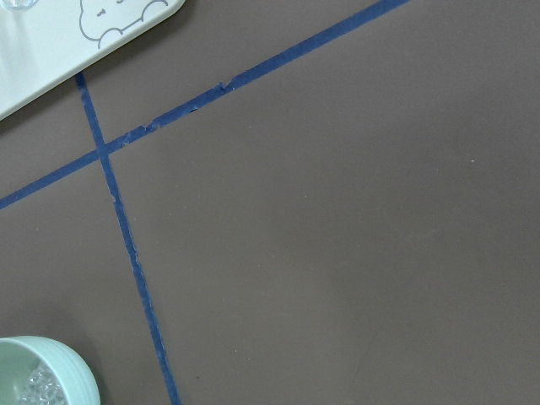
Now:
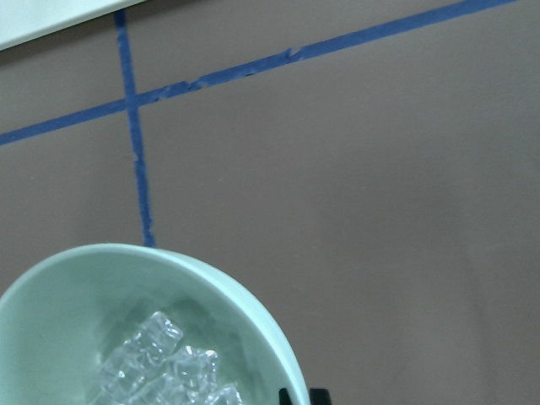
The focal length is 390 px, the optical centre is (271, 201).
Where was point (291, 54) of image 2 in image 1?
[224, 86]
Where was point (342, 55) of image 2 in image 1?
[267, 79]
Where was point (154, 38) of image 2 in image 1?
[111, 92]
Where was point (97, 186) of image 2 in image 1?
[88, 228]
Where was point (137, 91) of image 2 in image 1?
[105, 141]
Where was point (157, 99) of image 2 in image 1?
[122, 145]
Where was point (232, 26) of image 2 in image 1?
[171, 70]
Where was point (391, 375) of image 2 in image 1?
[353, 357]
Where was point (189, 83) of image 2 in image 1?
[145, 127]
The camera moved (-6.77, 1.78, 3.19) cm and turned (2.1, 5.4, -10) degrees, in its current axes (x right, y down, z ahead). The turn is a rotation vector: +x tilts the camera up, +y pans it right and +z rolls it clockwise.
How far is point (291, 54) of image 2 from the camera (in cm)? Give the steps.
In image 1: (224, 86)
Lens distortion: small
Without the rotation = (224, 86) rotated by (-2.1, -5.4, 10) degrees = (207, 90)
Shift in x = 207 - 291 = -84 px
Pixels from centre = 207 - 271 = -64 px
Depth = (focal length × move right - pixels from centre × move ahead) / shift = (390 × (-6.77) - (-64) × 3.19) / (-84) = (-2640.3 - (-204.16)) / (-84) = -2436.14 / (-84) = 29.0 cm
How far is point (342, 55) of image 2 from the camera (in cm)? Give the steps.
In image 1: (267, 79)
Lens distortion: small
Without the rotation = (267, 79) rotated by (-2.1, -5.4, 10) degrees = (250, 92)
Shift in x = 250 - 342 = -92 px
Pixels from centre = 250 - 271 = -21 px
Depth = (focal length × move right - pixels from centre × move ahead) / shift = (390 × (-6.77) - (-21) × 3.19) / (-92) = (-2640.3 - (-66.99)) / (-92) = -2573.31 / (-92) = 28.0 cm
